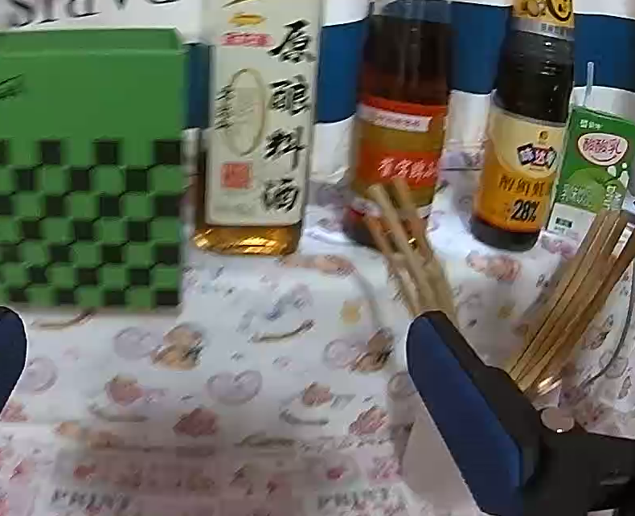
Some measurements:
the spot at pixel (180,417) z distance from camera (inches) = 12
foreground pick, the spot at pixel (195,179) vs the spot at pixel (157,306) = spot at pixel (157,306)
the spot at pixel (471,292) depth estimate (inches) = 13
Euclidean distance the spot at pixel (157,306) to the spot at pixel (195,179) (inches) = 3
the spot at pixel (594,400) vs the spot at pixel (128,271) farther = spot at pixel (594,400)
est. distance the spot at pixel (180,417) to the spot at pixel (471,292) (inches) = 8
